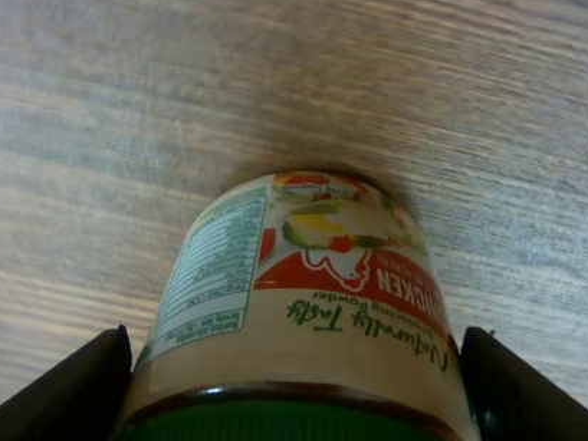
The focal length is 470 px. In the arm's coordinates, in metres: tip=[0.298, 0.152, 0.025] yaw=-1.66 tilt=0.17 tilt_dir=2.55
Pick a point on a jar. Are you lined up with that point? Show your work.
Jar: at (301, 349)
Where the gripper would land: (303, 233)
Offset right in the image ≈ 0.003 m
Offset up in the image ≈ 0.023 m (measured parallel to the ground, though from here the point appears below the landing spot)
Image right, in the arm's axes = (cos(yaw), sin(yaw)) = (cos(-1.66), sin(-1.66)) = (-0.089, -0.996)
Image up, in the arm's axes = (-sin(yaw), cos(yaw)) = (0.996, -0.089)
Move = offset right × image right + offset up × image up = 0.003 × (-0.089, -0.996) + 0.023 × (0.996, -0.089) = (0.023, -0.005) m
Goal = tip + move = (0.298, 0.152) + (0.023, -0.005) = (0.321, 0.147) m
Distance to move = √(0.023² + (-0.005)²) = 0.024 m
Lined up (within 0.02 m)? 0.024 ≥ 0.02, so no
